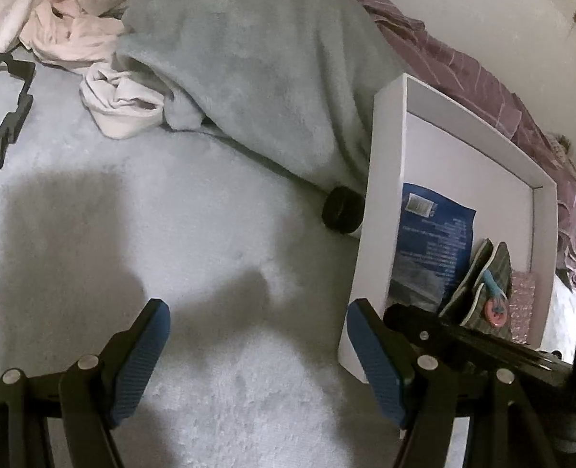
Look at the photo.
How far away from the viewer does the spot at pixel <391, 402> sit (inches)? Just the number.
2.8
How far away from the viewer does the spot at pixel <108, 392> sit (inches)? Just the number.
2.3
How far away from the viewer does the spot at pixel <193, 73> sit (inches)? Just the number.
7.1
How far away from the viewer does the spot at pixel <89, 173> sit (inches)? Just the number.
6.7
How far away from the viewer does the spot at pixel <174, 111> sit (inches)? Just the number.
7.9
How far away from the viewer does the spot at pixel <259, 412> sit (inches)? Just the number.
5.4
